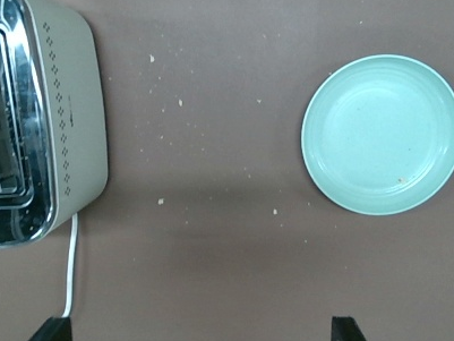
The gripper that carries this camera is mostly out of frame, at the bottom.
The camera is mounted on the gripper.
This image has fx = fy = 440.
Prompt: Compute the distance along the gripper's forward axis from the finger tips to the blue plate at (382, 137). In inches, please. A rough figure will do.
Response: It's 15in.

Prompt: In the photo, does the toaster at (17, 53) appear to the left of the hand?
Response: yes

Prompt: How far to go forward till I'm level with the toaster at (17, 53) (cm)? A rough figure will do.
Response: Around 22cm to go.

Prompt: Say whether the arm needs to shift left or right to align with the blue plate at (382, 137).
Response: Right for the blue plate at (382, 137).

